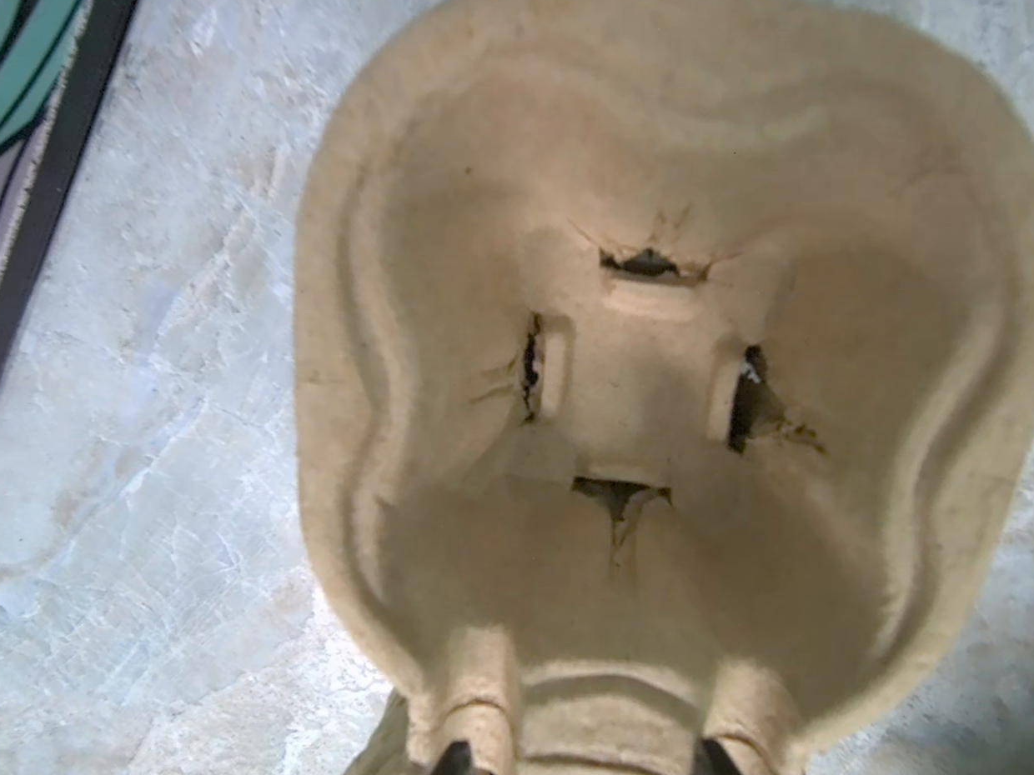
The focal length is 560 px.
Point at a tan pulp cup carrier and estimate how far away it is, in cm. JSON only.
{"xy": [683, 238], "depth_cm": 10.0}
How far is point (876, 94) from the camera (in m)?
0.07
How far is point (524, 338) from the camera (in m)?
0.11
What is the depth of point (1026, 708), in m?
0.18
